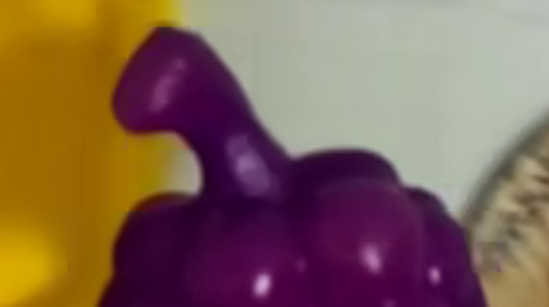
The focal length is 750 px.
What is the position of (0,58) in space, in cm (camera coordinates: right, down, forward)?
(-13.8, -5.0, 35.7)

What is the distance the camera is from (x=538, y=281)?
37.8 centimetres

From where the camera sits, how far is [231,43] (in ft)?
1.21

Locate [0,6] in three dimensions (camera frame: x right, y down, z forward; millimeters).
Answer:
(-139, -76, 356)

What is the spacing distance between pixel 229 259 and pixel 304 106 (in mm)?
272

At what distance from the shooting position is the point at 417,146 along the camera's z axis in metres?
0.38

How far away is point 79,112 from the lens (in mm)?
362

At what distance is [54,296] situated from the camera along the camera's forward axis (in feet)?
1.18

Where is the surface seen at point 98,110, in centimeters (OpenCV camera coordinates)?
(-8.7, -2.2, 36.2)

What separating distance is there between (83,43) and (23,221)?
0.310 feet

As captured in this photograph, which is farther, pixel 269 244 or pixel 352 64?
pixel 352 64

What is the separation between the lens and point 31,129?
1.180ft

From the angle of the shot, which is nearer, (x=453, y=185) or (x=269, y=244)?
(x=269, y=244)

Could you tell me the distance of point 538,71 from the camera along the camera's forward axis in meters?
0.38

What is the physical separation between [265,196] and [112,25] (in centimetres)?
27.1

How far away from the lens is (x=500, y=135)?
0.38m

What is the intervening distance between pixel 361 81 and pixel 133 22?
0.12 metres

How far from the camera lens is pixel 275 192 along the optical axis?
0.367 feet

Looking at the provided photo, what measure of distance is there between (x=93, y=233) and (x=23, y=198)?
1.57 inches

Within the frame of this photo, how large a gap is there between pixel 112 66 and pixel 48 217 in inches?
3.23
